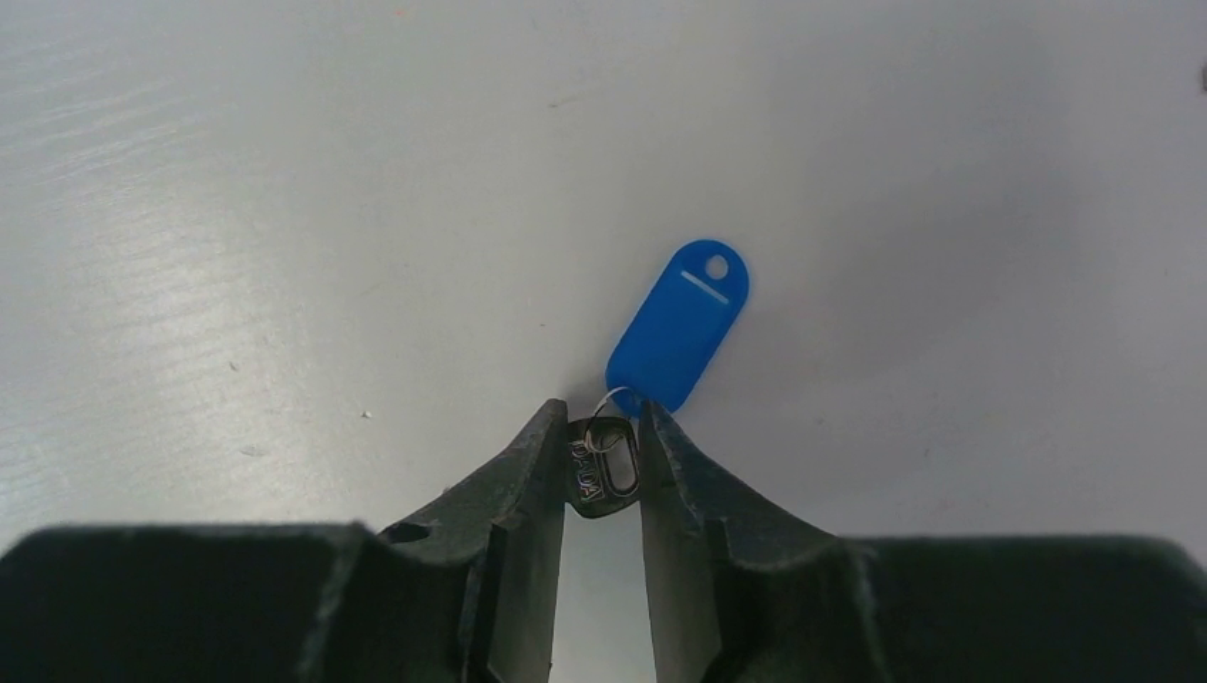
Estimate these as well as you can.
Prompt: So the gripper opens to 5 centimetres. Is the blue tag narrow enough for it?
Response: Yes

Prompt: What camera-frame translation would place the small key at (597, 498) exactly where the blue tag at (693, 305) is (left/right, up/down, forward/back)?
Response: Right: 2.4 centimetres; up: 4.7 centimetres; forward: 0.6 centimetres

